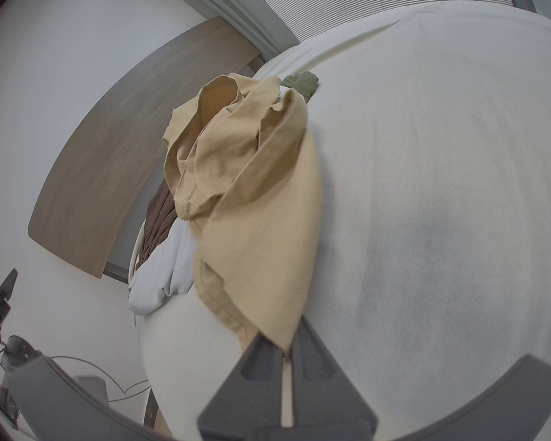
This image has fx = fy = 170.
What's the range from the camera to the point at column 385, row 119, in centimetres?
13 cm.
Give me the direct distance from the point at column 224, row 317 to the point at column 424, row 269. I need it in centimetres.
14 cm.
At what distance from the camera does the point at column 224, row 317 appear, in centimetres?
13 cm.
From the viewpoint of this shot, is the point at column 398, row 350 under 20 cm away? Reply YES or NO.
YES.
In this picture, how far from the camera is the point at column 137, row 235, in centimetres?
63 cm.
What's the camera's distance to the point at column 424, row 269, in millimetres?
73 mm.
